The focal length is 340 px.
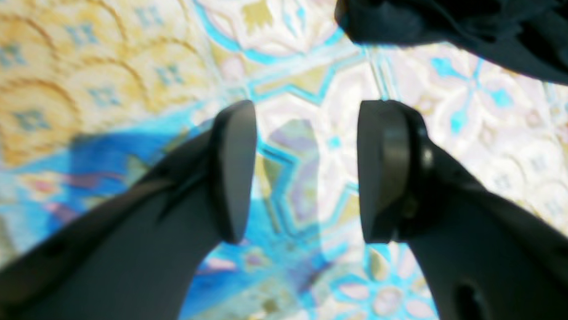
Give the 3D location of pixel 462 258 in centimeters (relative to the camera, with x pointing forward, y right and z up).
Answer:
(7.2, 4.0, -2.2)

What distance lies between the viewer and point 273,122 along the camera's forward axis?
0.165 metres

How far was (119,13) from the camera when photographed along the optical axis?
154mm

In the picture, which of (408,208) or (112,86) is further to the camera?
(112,86)

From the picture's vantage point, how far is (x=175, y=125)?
0.159 m

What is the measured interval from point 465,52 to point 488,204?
14.5cm

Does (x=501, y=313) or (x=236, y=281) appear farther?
(x=236, y=281)

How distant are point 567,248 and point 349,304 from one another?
5.17 inches

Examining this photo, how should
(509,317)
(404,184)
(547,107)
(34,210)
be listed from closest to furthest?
(509,317) < (404,184) < (34,210) < (547,107)

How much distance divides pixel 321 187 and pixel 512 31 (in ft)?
0.455

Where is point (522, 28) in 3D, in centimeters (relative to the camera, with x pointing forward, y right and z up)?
(17.3, 13.5, 7.4)

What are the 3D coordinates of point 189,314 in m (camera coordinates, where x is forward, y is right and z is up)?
(0.160, -0.042, -0.070)

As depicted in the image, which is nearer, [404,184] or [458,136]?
[404,184]

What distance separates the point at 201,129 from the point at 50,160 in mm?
63

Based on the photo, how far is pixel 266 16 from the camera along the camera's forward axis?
16.3 centimetres

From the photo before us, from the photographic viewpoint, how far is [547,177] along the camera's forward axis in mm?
187

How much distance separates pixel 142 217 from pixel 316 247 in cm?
11.2

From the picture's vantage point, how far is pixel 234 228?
99 millimetres

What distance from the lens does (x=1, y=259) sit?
0.491 feet

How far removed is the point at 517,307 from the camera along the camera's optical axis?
2.19 inches

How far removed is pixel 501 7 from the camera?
14.8 centimetres

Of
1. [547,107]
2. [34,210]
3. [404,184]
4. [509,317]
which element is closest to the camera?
[509,317]

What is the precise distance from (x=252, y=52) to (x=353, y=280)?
124 millimetres
